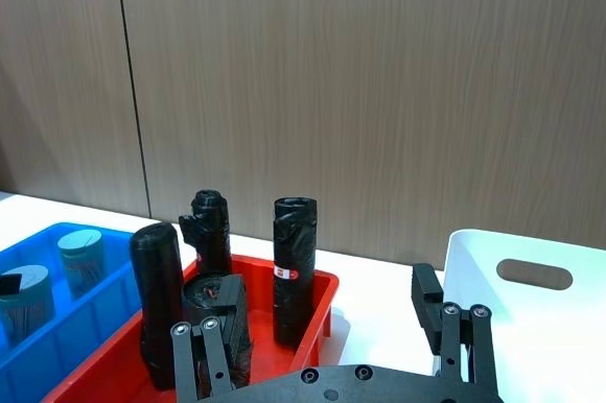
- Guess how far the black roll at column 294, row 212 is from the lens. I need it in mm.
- Maybe 420 millimeters.
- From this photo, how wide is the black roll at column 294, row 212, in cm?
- It measures about 4.0 centimeters.
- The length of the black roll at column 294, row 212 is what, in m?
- 0.166 meters end to end.
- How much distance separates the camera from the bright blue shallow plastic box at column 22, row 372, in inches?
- 14.2 inches from the camera.
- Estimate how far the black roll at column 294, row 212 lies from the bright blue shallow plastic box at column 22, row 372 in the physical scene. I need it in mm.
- My estimate is 279 millimeters.
